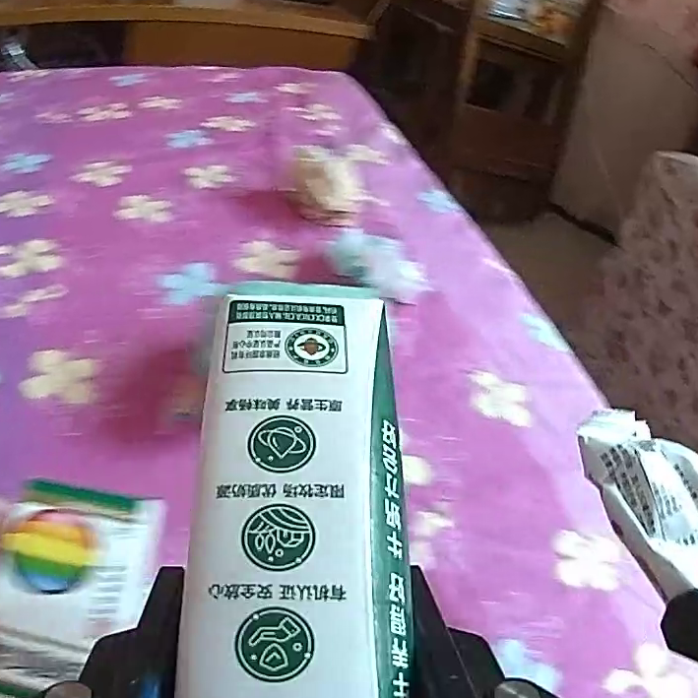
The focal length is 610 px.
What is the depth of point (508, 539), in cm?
26.6
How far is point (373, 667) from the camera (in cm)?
8.3
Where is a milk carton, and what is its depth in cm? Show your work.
Location: (300, 591)
Edges: (179, 613), (413, 616)
Span in pixels = √((413 − 179)² + (616 − 613)²) = 234 px
Physical span ≈ 3.6 cm
Distance from the camera = focal length × physical span ÷ span in pixels = 610 × 3.6 ÷ 234 = 9.4 cm
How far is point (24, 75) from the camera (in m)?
0.551
